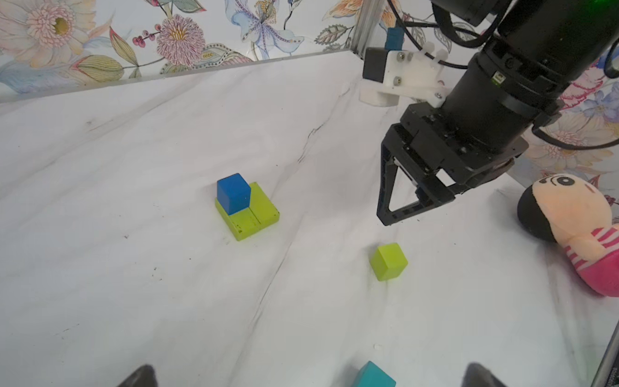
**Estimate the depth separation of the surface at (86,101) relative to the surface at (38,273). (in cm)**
17.4 cm

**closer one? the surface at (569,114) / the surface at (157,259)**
The surface at (157,259)

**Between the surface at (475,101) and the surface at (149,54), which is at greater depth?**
The surface at (149,54)

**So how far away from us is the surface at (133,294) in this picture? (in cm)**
30.7 cm

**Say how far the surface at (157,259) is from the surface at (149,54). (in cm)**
39.8 cm

